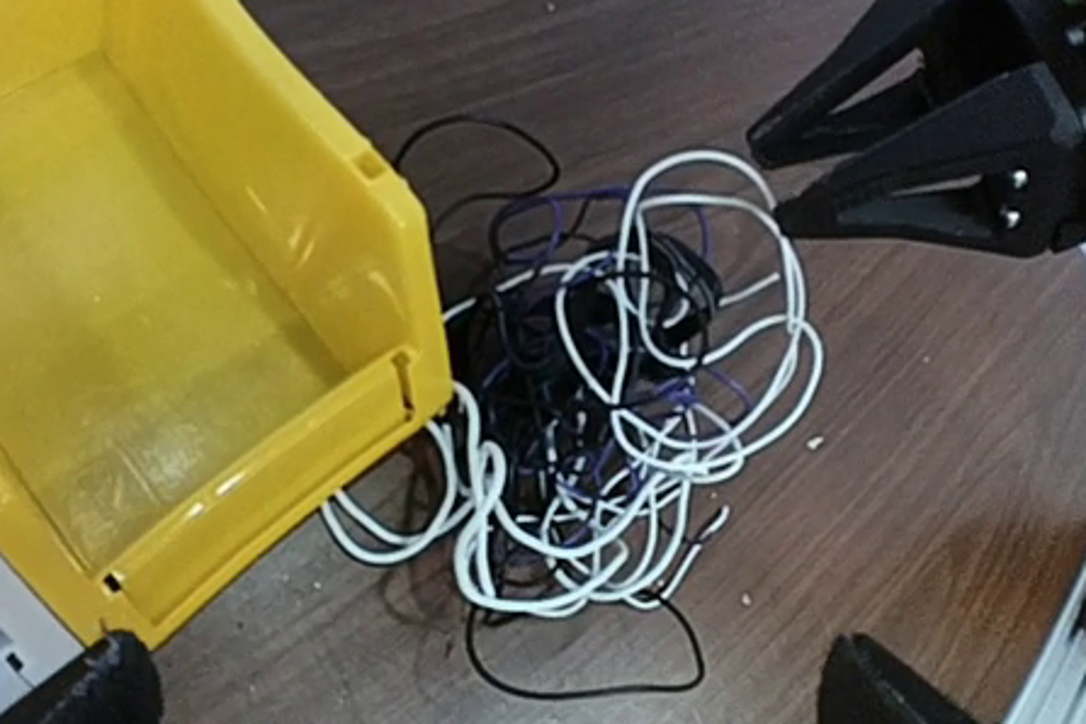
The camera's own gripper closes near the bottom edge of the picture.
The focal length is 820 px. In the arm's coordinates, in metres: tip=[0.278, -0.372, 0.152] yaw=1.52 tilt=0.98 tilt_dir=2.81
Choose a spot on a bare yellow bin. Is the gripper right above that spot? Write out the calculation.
Bare yellow bin: at (132, 268)
Spot straight below the gripper: (299, 677)
Gap right in the picture ≈ -0.064 m
Gap up in the picture ≈ 0.113 m
Picture right, in the arm's axes = (cos(yaw), sin(yaw)) = (cos(1.52), sin(1.52)) = (0.051, 0.999)
Picture up, in the arm's axes = (-sin(yaw), cos(yaw)) = (-0.999, 0.051)
Move = gap right · picture right + gap up · picture up = -0.064 · (0.051, 0.999) + 0.113 · (-0.999, 0.051) = (-0.116, -0.058) m
Goal = tip + move = (0.278, -0.372) + (-0.116, -0.058) = (0.162, -0.430) m
Distance to move = √((-0.116)² + (-0.058)²) = 0.130 m
Lined up (within 0.02 m)? 0.130 ≥ 0.02, so no
